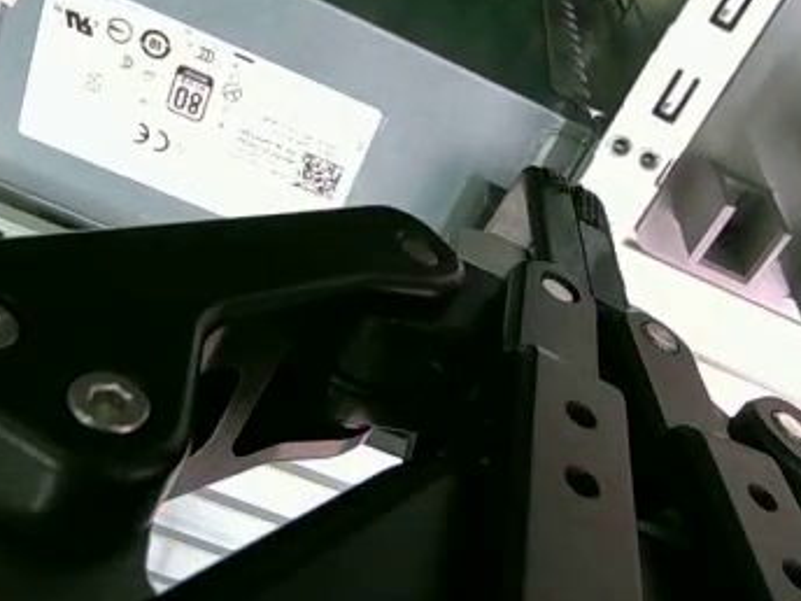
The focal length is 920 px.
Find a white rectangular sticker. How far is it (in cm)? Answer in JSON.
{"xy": [136, 92], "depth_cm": 21.1}
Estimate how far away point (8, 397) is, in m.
0.07
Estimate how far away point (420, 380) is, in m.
0.11
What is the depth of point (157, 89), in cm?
21.1
